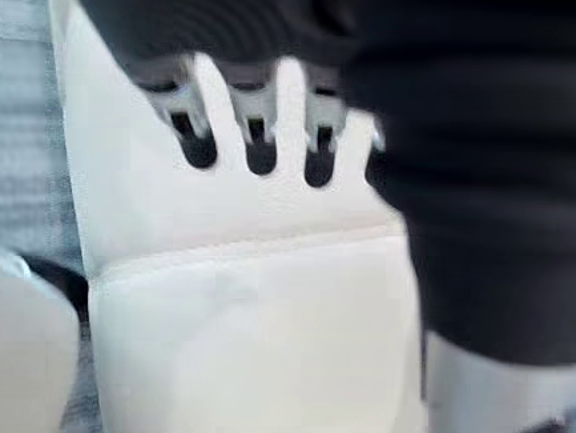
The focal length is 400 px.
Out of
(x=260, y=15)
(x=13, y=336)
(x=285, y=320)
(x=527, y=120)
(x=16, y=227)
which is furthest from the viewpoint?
(x=16, y=227)

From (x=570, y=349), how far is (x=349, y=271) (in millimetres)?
227

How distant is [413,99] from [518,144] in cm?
1.2

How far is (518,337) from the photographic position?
0.167ft

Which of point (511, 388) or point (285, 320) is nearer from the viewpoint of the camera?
point (511, 388)

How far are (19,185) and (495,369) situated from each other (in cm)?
63.4

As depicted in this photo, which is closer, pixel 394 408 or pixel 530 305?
pixel 530 305

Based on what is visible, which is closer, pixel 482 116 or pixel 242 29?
pixel 482 116

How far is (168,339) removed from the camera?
23.3cm

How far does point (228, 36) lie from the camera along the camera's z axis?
0.236ft

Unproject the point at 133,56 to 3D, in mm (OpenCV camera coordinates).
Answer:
(-30, -31, 84)

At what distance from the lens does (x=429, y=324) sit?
0.061m

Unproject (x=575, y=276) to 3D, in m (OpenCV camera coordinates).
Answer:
(0.034, 0.007, 0.045)

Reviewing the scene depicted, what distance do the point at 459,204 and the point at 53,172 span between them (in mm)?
632

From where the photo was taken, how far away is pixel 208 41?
7.5 centimetres

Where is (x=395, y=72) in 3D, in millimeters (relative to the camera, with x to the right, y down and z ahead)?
(12, -16, 45)

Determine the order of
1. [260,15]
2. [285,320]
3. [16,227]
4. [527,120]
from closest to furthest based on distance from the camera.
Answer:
[527,120], [260,15], [285,320], [16,227]

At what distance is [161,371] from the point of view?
9.11 inches

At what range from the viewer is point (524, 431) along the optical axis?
5.7cm

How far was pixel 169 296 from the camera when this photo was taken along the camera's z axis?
236mm

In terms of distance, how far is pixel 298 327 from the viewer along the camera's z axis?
255mm

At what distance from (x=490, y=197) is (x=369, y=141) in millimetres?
259
